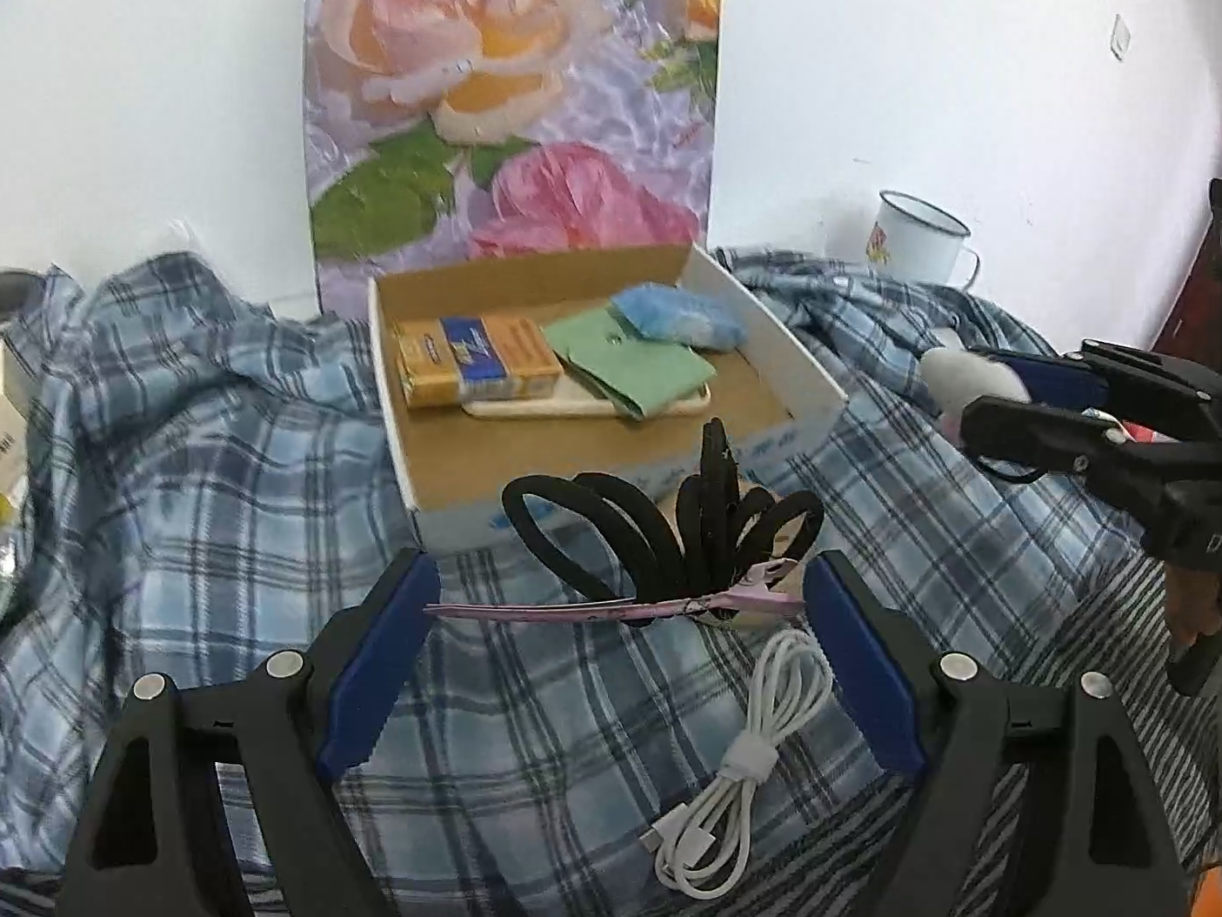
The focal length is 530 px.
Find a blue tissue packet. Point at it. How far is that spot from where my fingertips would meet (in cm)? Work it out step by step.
Where the fingertips would meet: at (620, 548), depth ≈ 13.1 cm
Blue tissue packet: at (657, 311), depth ≈ 31.4 cm
Forward = object depth - fingertip depth = 31.4 - 13.1 = 18.3 cm
Right of the fingertips ≈ 2.2 cm
Down from the fingertips ≈ -9.3 cm
Straight-line distance = √(forward² + right² + down²) = √(18.3² + 2.2² + (-9.3)²) = 20.6 cm
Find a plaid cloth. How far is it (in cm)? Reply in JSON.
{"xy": [213, 499], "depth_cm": 19.5}
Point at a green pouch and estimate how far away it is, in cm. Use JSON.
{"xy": [644, 374], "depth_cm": 30.3}
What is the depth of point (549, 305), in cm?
36.8
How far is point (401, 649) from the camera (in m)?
0.088
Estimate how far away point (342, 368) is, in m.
0.278
